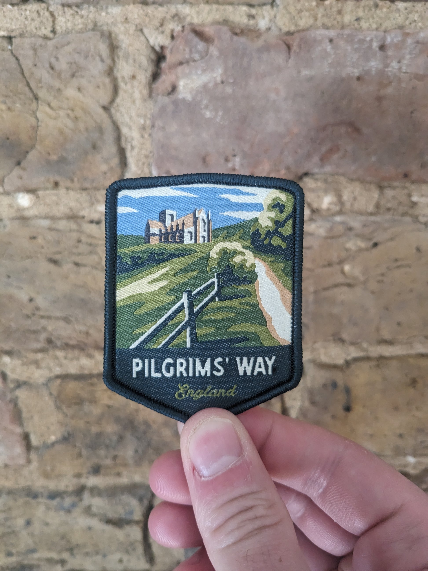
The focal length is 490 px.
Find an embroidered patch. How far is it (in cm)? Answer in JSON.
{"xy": [203, 291], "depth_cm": 15.9}
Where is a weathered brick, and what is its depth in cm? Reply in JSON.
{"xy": [69, 113], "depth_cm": 19.7}
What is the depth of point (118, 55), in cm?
19.4
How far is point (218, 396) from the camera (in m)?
0.162
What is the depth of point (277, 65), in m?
0.191
